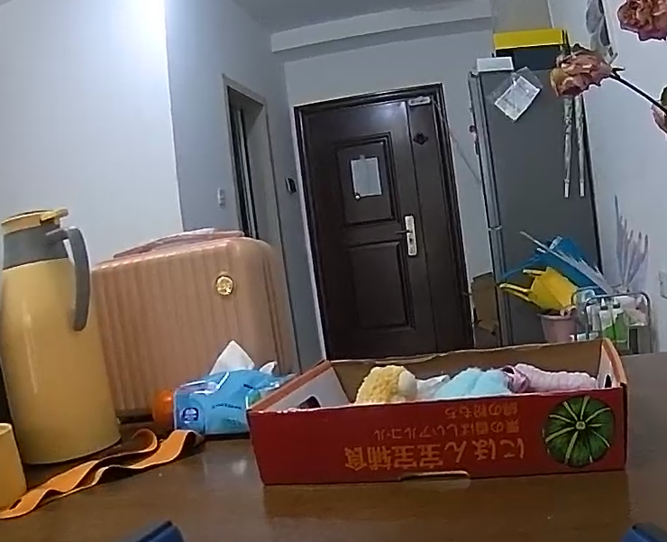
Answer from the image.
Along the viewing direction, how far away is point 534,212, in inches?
About 129.3 inches
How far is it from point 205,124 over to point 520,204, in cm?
About 173.0 centimeters
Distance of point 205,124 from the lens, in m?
About 3.587 meters
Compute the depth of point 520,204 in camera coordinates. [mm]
About 3299 millimeters
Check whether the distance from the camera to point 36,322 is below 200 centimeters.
Yep
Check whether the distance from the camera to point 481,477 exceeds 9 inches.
Yep
